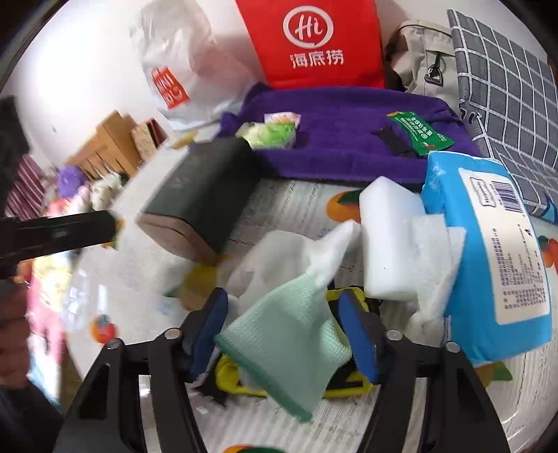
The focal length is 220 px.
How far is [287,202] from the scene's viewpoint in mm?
216

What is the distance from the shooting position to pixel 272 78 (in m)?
0.336

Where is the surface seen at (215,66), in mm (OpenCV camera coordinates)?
(-126, -315, 287)

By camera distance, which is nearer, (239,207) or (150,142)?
(239,207)

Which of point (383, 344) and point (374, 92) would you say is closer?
point (383, 344)

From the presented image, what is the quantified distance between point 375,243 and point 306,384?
9.1 centimetres

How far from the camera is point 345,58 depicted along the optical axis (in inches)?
9.94

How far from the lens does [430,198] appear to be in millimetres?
146

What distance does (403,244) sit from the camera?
0.113 metres

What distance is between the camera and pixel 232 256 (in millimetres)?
196

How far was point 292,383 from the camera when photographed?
3.33 inches

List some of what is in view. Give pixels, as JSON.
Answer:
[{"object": "blue tissue pack", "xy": [488, 251]}]

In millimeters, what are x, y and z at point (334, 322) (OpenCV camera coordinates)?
(28, 47, 109)

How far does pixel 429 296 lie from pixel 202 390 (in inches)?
6.58

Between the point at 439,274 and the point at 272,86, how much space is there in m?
0.426

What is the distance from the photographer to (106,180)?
2.904ft

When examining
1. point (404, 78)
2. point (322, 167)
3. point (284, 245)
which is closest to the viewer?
point (284, 245)

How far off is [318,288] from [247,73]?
1.422 ft
